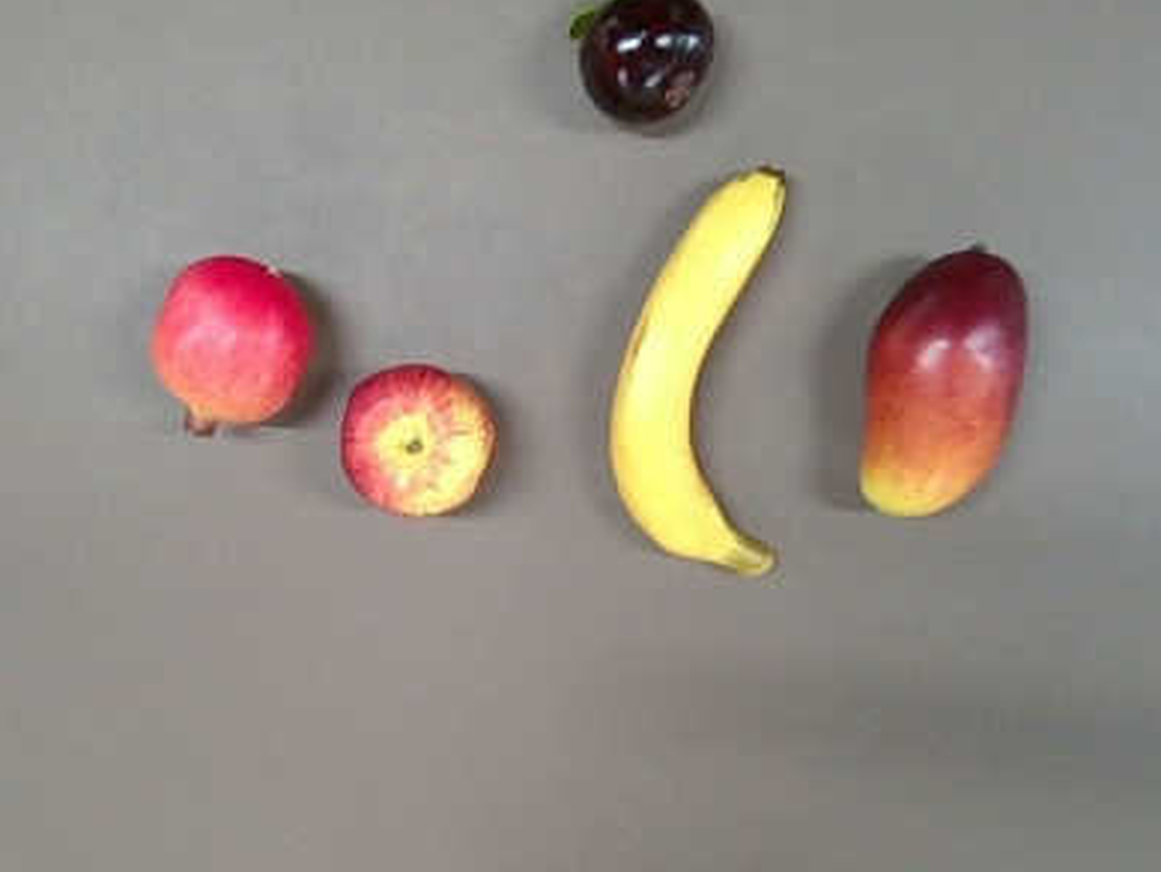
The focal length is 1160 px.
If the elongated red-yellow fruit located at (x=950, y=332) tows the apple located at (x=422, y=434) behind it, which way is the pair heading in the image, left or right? right
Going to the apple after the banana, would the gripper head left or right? left
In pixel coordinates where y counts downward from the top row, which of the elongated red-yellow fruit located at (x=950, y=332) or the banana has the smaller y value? the elongated red-yellow fruit
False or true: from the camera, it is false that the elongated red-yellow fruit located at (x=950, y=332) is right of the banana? false
